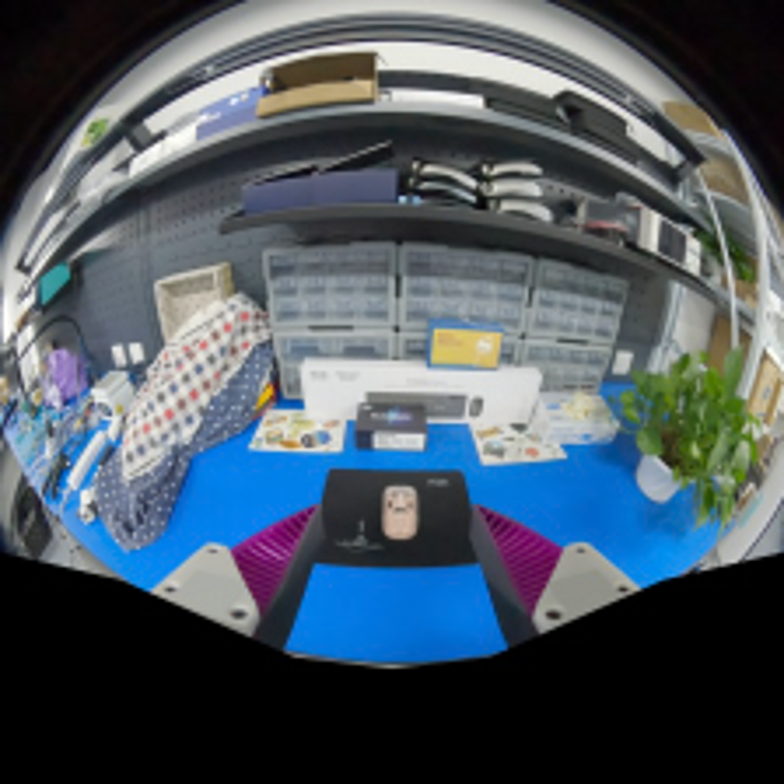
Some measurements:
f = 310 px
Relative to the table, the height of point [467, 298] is 11.0 in.
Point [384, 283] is 12.1 in above the table.
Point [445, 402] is 2.4 in above the table.
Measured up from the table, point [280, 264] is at 14.0 in.
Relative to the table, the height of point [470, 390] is 3.7 in.
